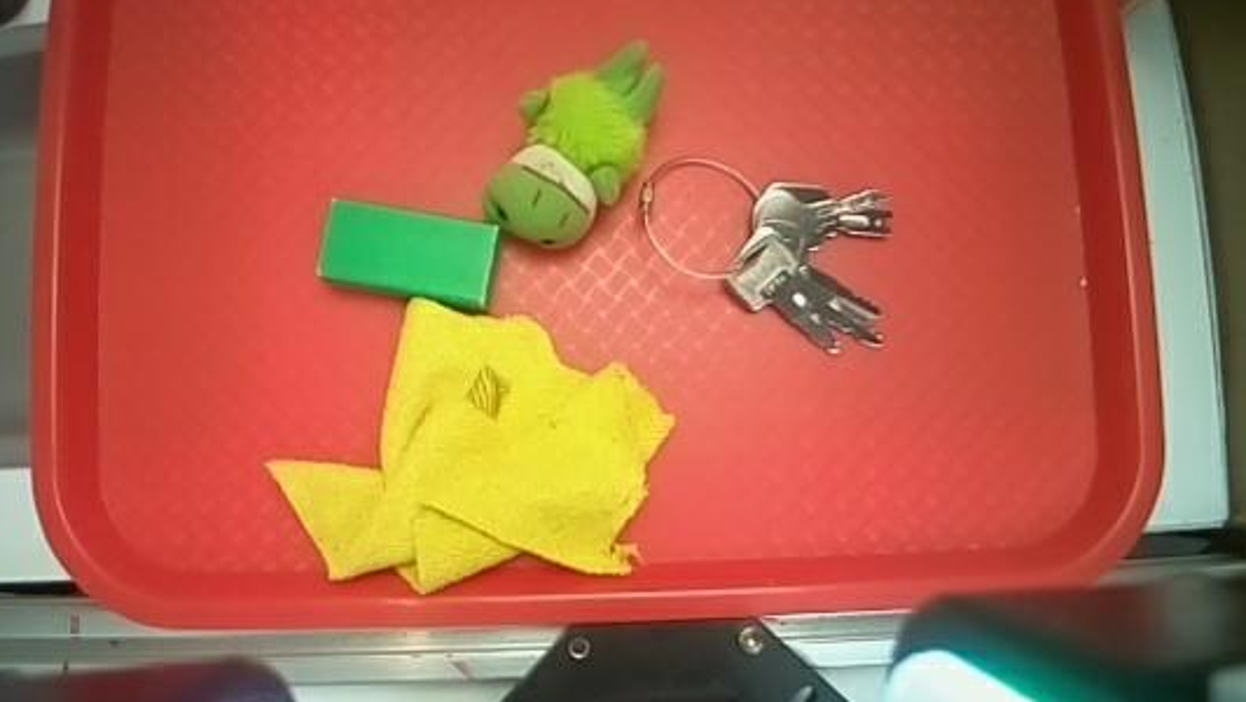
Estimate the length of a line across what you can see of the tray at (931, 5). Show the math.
Physical size ≈ 40.8 cm
Opposite edges: (36, 246), (1148, 246)
Size in pixels = 1148 − 36 = 1112 px
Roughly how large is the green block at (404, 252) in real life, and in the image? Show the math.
Physical size ≈ 6.3 cm
Opposite edges: (322, 237), (497, 270)
Size in pixels = √((497 − 322)² + (270 − 237)²) = 178 px
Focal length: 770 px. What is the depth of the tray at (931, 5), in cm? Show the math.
Depth = focal length × physical size / size in pixels = 770 × 40.8 / 1112 = 28.3 cm
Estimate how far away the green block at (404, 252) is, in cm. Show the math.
Depth = focal length × physical size / size in pixels = 770 × 6.3 / 178 = 27.3 cm
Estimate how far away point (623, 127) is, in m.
0.262
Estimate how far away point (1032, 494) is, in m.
0.282
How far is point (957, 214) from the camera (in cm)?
28.6
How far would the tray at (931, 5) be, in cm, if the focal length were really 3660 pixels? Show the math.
Depth = focal length × physical size / size in pixels = 3660 × 40.8 / 1112 = 134.3 cm
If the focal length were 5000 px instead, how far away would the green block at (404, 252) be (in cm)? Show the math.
Depth = focal length × physical size / size in pixels = 5000 × 6.3 / 178 = 177.0 cm
